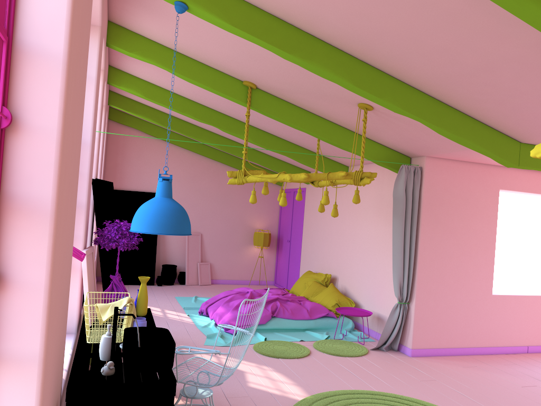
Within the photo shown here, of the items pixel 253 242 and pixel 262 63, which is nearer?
pixel 262 63

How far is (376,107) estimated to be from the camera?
563 cm

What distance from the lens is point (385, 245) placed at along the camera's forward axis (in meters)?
7.64

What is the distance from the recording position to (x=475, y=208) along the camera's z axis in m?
7.15

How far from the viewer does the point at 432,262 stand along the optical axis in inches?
272

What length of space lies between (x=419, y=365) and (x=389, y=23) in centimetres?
465

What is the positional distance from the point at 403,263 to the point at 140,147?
717cm

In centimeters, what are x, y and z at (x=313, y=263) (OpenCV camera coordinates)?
(93, 121, 1028)

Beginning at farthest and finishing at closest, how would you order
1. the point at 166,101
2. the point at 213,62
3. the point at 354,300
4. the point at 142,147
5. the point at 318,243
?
the point at 142,147, the point at 318,243, the point at 354,300, the point at 166,101, the point at 213,62

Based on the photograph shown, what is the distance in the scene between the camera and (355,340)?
751 cm

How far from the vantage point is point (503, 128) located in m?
5.04

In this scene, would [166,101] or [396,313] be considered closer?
[396,313]

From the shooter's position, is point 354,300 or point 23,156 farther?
point 354,300

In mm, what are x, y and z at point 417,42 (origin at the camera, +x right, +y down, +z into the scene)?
(1228, -1392, 3923)

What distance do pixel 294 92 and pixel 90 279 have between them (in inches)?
133

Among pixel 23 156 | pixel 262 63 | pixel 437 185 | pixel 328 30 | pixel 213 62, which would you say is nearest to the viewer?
pixel 23 156

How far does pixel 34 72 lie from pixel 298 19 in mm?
2924

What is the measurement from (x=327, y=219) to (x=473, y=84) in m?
5.66

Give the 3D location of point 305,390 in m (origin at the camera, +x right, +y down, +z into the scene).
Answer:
(0.39, 2.02, 5.19)

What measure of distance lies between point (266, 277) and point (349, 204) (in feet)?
14.2

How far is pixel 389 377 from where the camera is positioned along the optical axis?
5.86 meters

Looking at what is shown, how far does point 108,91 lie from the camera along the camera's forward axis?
341 inches

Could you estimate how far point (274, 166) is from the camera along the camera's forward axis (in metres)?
10.5
